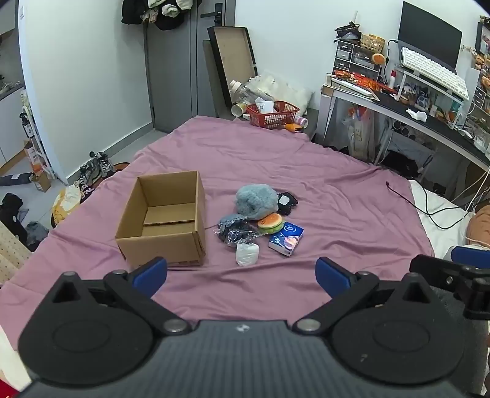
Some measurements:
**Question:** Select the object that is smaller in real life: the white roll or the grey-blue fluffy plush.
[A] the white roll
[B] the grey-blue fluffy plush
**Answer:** A

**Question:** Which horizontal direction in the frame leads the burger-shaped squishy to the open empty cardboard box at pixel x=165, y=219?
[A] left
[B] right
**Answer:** A

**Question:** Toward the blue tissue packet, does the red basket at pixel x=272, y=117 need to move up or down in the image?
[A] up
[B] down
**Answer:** B

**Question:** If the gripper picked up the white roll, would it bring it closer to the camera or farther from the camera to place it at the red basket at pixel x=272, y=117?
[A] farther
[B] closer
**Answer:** A

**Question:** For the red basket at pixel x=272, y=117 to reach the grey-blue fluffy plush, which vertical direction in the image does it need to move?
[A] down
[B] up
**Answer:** A

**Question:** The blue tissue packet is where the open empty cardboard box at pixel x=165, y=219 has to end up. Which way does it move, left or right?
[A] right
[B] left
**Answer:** A

